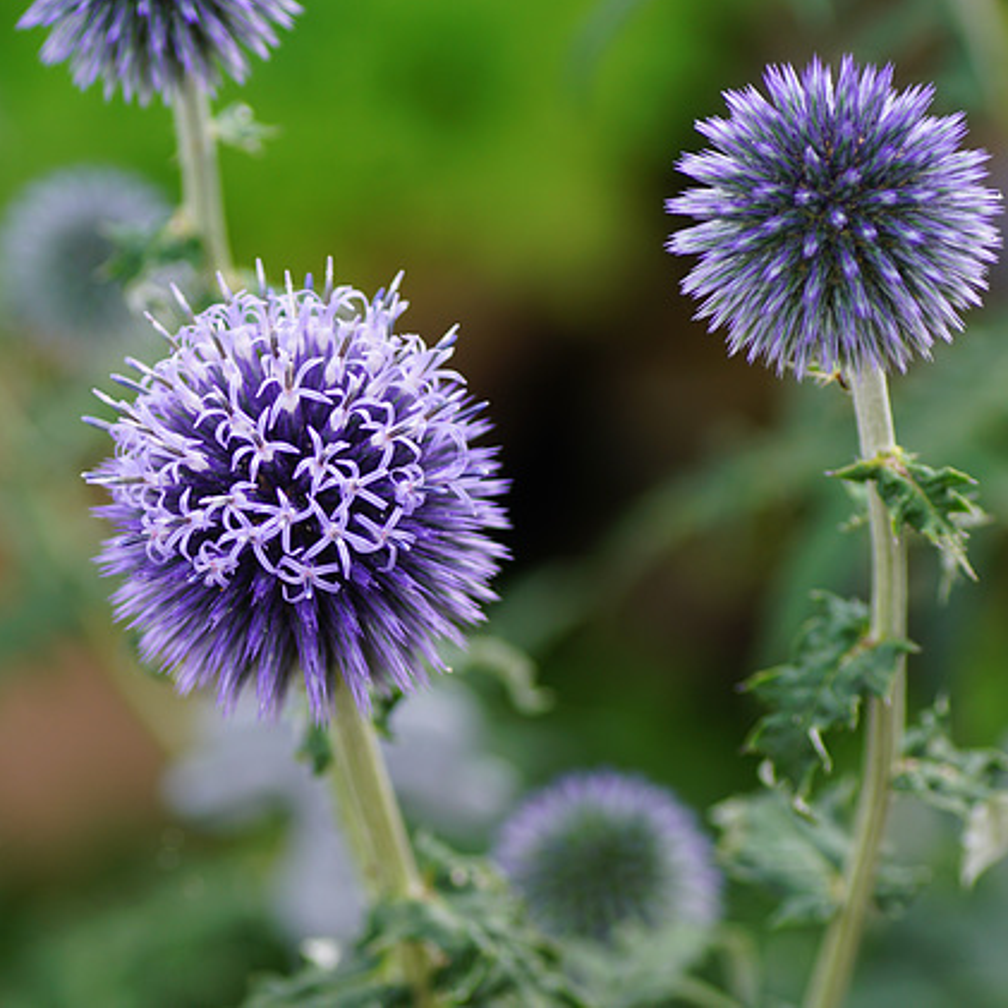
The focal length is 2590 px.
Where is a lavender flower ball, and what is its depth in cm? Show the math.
Position in the image: (298, 499)
Edges: (269, 714), (326, 283)
Size in pixels = √((326 - 269)² + (714 - 283)²) = 435 px
True size ≈ 4.4 cm
Depth = focal length · true size / size in pixels = 2590 · 4.4 / 435 = 26.2 cm
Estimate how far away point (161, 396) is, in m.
0.262
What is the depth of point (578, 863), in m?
0.330
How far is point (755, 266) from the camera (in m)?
0.258
